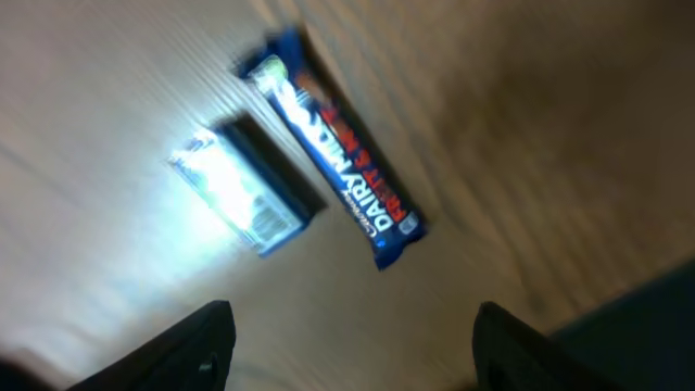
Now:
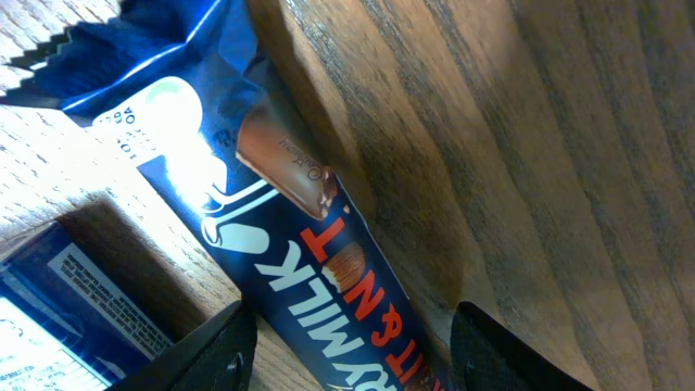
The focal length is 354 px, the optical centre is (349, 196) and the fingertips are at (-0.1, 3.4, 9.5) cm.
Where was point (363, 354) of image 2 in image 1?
[352, 169]
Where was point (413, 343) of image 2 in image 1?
[376, 170]
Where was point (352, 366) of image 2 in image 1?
[348, 176]
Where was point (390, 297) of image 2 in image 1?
[362, 144]
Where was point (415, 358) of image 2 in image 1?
[378, 178]
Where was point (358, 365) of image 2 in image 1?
[351, 175]
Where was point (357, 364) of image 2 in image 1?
[350, 174]
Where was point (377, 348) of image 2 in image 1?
[358, 166]
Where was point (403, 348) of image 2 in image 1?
[371, 170]
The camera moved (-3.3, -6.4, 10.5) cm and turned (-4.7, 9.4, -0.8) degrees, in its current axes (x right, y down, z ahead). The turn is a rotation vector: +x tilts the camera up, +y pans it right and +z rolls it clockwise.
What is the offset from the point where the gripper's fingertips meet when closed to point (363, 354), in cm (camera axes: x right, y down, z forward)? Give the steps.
Match in image 1: (352, 169)
Lens distortion: small
Corrected for the turn = (352, 169) rotated by (4.7, -9.4, 0.8) degrees = (294, 139)
Parallax in y = 139 − 354 = -215 px
Pixels from centre = 139 − 196 = -57 px
Depth = (focal length × move down − pixels from centre × move ahead) ÷ parallax = (354 × (-6.4) − (-57) × 10.5) ÷ (-215) = (-2265.6 − (-598.5)) ÷ (-215) = -1667.1 ÷ (-215) = 7.8 cm
Right of the camera = (x − centre x) × depth ÷ focal length = (363 − 349) × 7.8 ÷ 354 = 0.3 cm
Down from the camera = (y − centre y) × depth ÷ focal length = (354 − 196) × 7.8 ÷ 354 = 3.5 cm
Offset = (right, down, depth) − fingertips = (0.3, 3.5, 7.8) − (-0.1, 3.4, 9.5) = (0.4, 0.1, -1.7) cm
Would the fingertips close on that exact spot? yes
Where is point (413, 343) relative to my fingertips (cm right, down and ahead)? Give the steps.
Match in image 1: (376, 170)
Lens distortion: small
Corrected for the turn = (376, 170) rotated by (4.7, -9.4, 0.8) degrees = (318, 140)
Parallax in y = 140 − 343 = -203 px
Pixels from centre = 140 − 196 = -56 px
Depth = (focal length × move down − pixels from centre × move ahead) ÷ parallax = (354 × (-6.4) − (-56) × 10.5) ÷ (-203) = (-2265.6 − (-588)) ÷ (-203) = -1677.6 ÷ (-203) = 8.3 cm
Right of the camera = (x − centre x) × depth ÷ focal length = (413 − 349) × 8.3 ÷ 354 = 1.5 cm
Down from the camera = (y − centre y) × depth ÷ focal length = (343 − 196) × 8.3 ÷ 354 = 3.4 cm
Offset = (right, down, depth) − fingertips = (1.5, 3.4, 8.3) − (-0.1, 3.4, 9.5) = (1.6, 0.0, -1.2) cm
Would the fingertips close on that exact spot? yes
